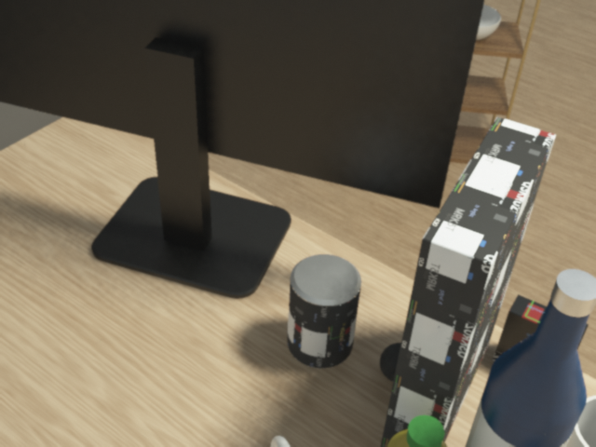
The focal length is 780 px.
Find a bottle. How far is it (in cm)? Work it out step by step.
Location: (539, 375)
Edge pixels: (504, 352), (583, 378)
Apparent size = sqrt((583 - 504)^2 + (378 - 352)^2) = 83 px
Physical size ≈ 6.1 cm
Depth = focal length * physical size / apparent size = 780 * 6.1 / 83 = 57.3 cm
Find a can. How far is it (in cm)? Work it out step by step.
Location: (322, 310)
Edge pixels: (321, 368), (326, 255)
Apparent size = sqrt((326 - 321)^2 + (368 - 255)^2) = 113 px
Physical size ≈ 12.5 cm
Depth = focal length * physical size / apparent size = 780 * 12.5 / 113 = 86.3 cm
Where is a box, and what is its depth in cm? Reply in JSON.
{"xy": [466, 276], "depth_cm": 58.4}
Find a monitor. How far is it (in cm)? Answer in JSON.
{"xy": [247, 103], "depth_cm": 83.6}
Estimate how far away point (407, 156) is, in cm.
81.1
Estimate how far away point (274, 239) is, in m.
0.99
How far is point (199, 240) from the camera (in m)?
0.96
